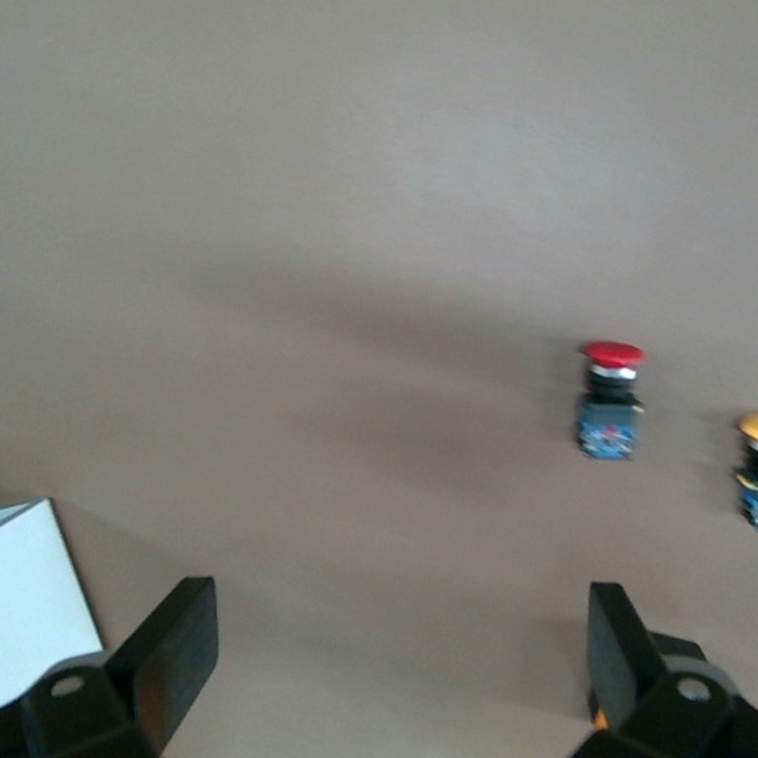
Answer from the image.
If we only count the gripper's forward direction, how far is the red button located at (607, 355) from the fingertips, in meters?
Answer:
Around 0.270 meters to go.
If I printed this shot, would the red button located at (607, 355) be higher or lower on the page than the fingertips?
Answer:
The red button located at (607, 355) is higher in the shot.
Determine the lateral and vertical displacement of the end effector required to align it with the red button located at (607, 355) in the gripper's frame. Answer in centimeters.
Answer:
You'd move 12.0 centimeters to the right and 3.6 centimeters up.
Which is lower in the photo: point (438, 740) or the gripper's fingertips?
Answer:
In the photo, point (438, 740) appears lower than the gripper's fingertips.
